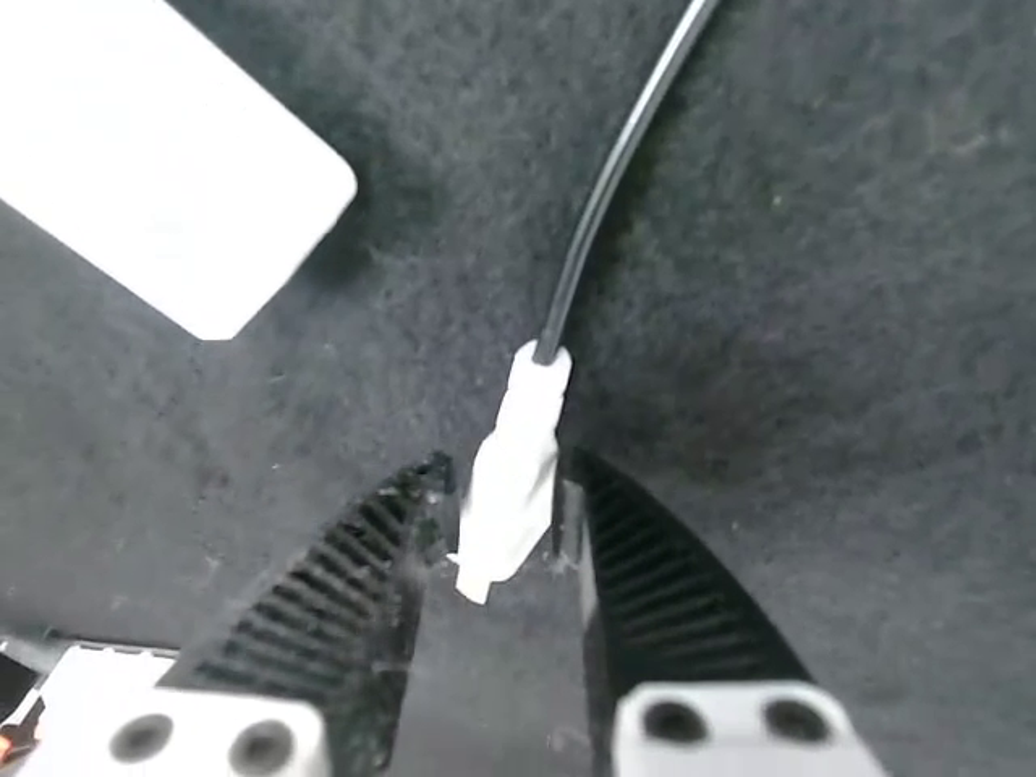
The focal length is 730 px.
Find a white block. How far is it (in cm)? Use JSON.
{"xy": [149, 154], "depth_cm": 9.2}
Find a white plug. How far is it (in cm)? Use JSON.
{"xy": [509, 502], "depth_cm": 11.7}
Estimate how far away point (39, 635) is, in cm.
23.7
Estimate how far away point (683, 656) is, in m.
0.086
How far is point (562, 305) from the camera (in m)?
0.105
